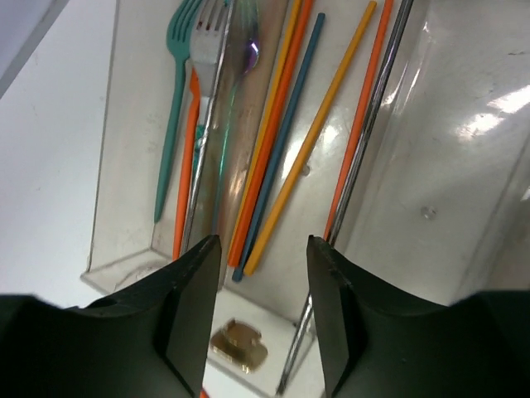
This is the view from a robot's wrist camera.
Input: Suppose the teal utensil seen at (180, 25) gets flicked horizontally so it crosses the whole picture before leaving. Does it go left or right?
Output: right
Input: Does the teal utensil seen at (180, 25) appear somewhere other than left of the photo's centre?
Output: no
